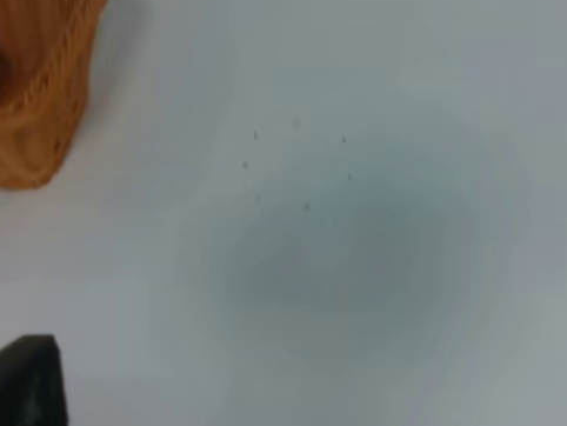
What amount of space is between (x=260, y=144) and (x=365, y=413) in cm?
21.6

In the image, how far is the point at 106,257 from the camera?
470mm

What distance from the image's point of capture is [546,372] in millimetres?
404

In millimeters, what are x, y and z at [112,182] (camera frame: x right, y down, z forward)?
(-120, -21, 510)

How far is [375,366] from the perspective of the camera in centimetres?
41.1

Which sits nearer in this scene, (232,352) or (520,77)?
(232,352)

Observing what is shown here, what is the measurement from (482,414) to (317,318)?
108 mm

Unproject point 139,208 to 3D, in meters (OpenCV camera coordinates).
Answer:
(-0.098, -0.003, 0.494)

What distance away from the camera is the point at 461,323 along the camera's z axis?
42.6cm

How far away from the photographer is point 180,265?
46.3cm

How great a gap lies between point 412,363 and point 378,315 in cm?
3.6

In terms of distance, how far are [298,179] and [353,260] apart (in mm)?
79

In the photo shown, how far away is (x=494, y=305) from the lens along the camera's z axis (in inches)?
16.99

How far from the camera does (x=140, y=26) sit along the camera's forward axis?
0.620m

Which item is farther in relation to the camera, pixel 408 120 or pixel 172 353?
pixel 408 120

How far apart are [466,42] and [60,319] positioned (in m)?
0.378

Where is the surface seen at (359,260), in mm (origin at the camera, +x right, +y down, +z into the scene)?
(49, 31, 457)

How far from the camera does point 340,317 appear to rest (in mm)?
433

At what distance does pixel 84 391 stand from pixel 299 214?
172 millimetres

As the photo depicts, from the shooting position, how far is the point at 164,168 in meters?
0.516
